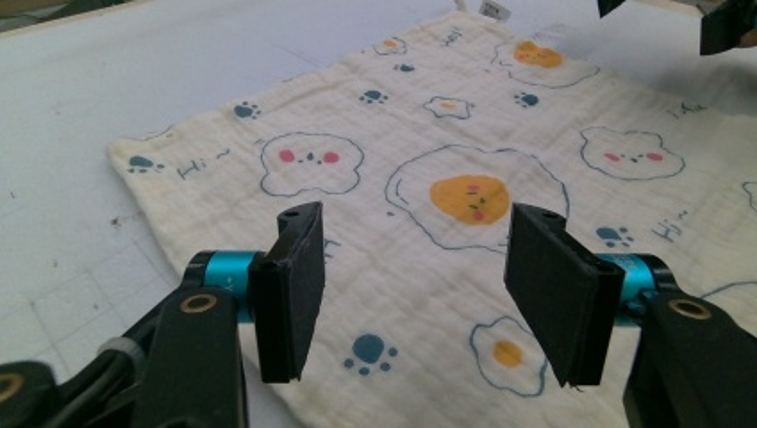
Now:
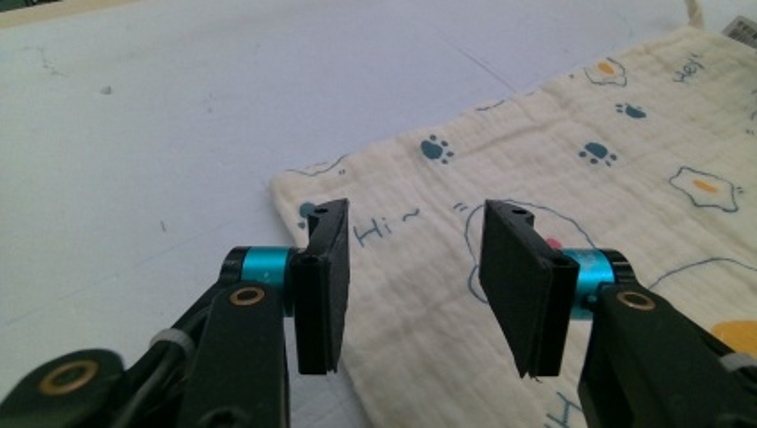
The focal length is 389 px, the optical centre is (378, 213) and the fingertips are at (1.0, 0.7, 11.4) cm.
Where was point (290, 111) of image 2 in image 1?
[128, 102]
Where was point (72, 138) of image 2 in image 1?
out of view
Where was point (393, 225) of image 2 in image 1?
[208, 162]
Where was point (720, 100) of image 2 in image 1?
[470, 54]
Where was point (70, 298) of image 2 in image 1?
out of view
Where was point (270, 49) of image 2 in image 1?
[115, 63]
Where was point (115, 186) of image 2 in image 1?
out of view
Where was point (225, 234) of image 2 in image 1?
[69, 192]
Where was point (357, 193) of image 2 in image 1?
[181, 147]
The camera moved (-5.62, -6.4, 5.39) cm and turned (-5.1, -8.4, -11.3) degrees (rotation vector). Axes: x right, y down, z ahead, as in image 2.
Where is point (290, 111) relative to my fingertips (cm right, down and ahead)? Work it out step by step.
Match in image 1: (128, 102)
Lens distortion: small
Corrected for the turn = (128, 102) rotated by (5.1, 8.4, 11.3) degrees = (223, 33)
Shift in y = 33 - 111 = -78 px
Pixels from centre = 33 - 213 = -180 px
Depth = (focal length * move down - pixels from centre * move ahead) / shift = (389 * (-6.4) - (-180) * 5.39) / (-78) = (-2489.6 - (-970.2)) / (-78) = -1519.4 / (-78) = 19.5 cm
Right of the camera = (x - centre x) * depth / focal length = (290 - 378) * 19.5 / 389 = -4.4 cm
Down from the camera = (y - centre y) * depth / focal length = (111 - 213) * 19.5 / 389 = -5.1 cm
From the fingertips = (right, down, depth) - fingertips = (-4.4, -5.1, 19.5) - (1.0, 0.7, 11.4) = (-5.4, -5.8, 8.1) cm
Would closing now pinch that exact spot? no
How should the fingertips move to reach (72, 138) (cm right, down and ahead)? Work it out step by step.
Match in image 1: out of view, so can't triangulate
Depth by eye: about 17.7 cm
Right of the camera: about -14.1 cm
Down from the camera: about -3.5 cm
From the fingertips = (right, down, depth) - fingertips = (-14.1, -3.5, 17.7) - (1.0, 0.7, 11.4) = (-15.1, -4.2, 6.3) cm
Would closing now pinch that exact spot? no
